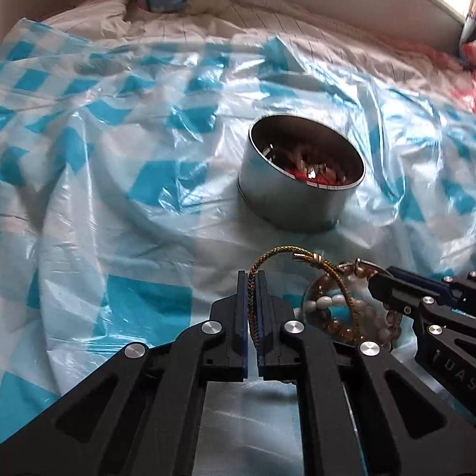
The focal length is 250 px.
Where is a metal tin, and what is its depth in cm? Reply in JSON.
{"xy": [298, 206], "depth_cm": 16.7}
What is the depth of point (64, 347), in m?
0.085
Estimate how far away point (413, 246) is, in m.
0.179
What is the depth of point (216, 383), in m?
0.105
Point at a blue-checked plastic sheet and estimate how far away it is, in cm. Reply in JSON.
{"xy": [89, 220], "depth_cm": 14.2}
